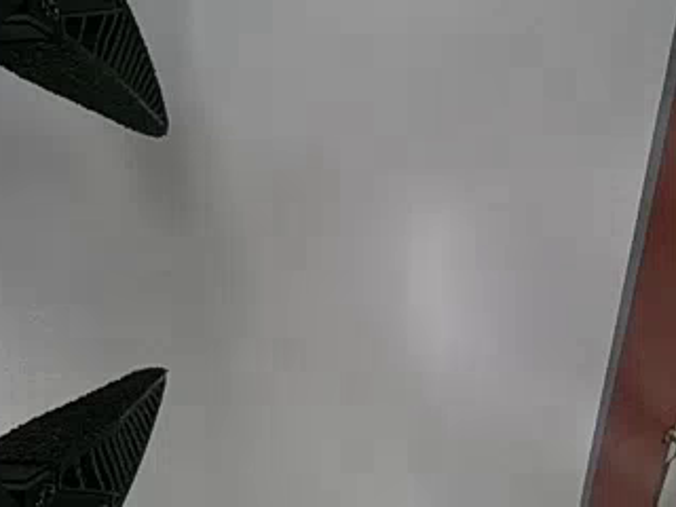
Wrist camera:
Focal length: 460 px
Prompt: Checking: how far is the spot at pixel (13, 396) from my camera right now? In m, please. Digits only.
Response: 0.219

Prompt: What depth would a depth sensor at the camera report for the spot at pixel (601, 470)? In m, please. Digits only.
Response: 2.475

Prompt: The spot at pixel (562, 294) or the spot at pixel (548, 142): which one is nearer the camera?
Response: spot at pixel (548, 142)

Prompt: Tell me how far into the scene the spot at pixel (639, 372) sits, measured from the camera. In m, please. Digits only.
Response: 2.311

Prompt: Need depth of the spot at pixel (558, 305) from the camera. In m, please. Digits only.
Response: 0.400

